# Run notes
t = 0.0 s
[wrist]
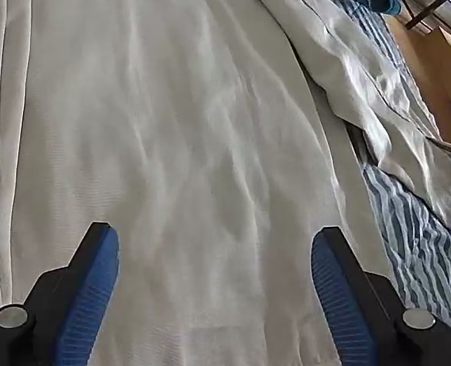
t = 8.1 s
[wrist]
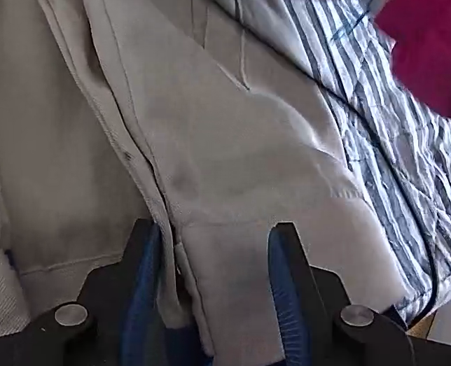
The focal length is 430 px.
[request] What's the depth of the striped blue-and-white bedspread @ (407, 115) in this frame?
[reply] The striped blue-and-white bedspread @ (407, 115) lies at roughly 33.3 cm from the camera.
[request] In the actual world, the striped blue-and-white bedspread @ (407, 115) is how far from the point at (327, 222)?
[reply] The striped blue-and-white bedspread @ (407, 115) and the point at (327, 222) are 23.1 cm apart.
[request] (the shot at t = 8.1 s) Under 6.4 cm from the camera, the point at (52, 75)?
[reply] No
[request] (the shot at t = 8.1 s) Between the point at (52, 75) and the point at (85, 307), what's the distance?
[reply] The point at (85, 307) lies at a distance from the point at (52, 75) of about 10.9 cm.
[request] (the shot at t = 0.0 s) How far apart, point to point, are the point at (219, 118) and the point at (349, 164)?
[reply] The actual distance between the point at (219, 118) and the point at (349, 164) is close to 14.4 cm.
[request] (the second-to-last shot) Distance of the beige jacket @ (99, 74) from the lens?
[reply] The camera is separated from the beige jacket @ (99, 74) by 25.9 cm.
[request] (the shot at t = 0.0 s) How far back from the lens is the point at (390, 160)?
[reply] The point at (390, 160) appears at a camera distance of 44.0 cm.
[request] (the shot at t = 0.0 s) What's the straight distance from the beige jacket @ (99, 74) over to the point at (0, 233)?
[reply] In the real scene, the beige jacket @ (99, 74) and the point at (0, 233) are separated by 12.6 cm, point to point.
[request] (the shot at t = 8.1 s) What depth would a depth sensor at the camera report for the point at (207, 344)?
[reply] The distance from the camera to the point at (207, 344) is 13.2 cm.
